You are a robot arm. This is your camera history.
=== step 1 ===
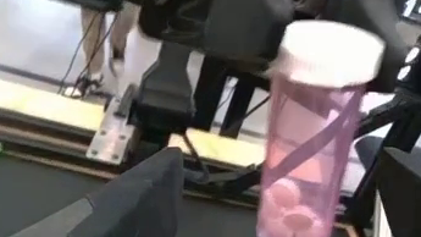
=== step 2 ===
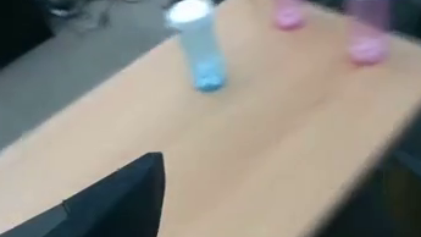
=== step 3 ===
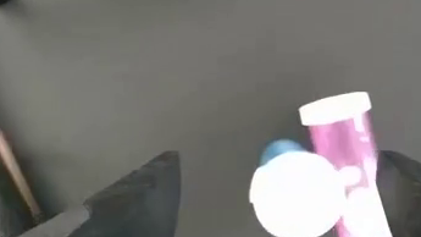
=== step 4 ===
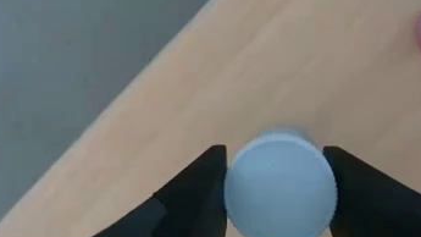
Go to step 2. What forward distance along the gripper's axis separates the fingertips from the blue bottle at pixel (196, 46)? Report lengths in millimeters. Approx. 152 mm
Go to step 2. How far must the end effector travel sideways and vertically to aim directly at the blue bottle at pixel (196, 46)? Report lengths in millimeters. Left by 38 mm / up by 1 mm
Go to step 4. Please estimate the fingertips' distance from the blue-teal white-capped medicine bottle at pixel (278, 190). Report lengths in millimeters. Approx. 26 mm
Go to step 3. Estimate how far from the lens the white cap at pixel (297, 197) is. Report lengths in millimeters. Approx. 119 mm
